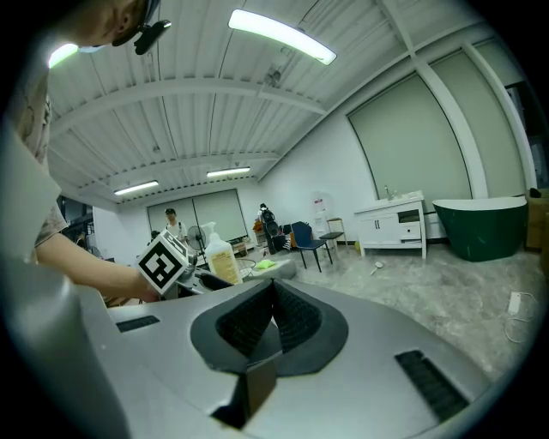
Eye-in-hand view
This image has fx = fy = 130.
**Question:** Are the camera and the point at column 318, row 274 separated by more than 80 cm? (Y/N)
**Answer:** Y

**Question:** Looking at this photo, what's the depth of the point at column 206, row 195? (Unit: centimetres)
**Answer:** That's 428.9 cm.

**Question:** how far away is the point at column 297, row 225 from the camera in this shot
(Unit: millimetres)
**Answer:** Around 2301 mm.

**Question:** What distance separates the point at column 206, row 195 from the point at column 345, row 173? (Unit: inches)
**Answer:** About 170.2 in, straight-line.

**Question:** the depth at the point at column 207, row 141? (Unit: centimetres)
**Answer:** Close to 228.9 cm.

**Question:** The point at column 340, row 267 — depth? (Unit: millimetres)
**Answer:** 1850 mm from the camera.

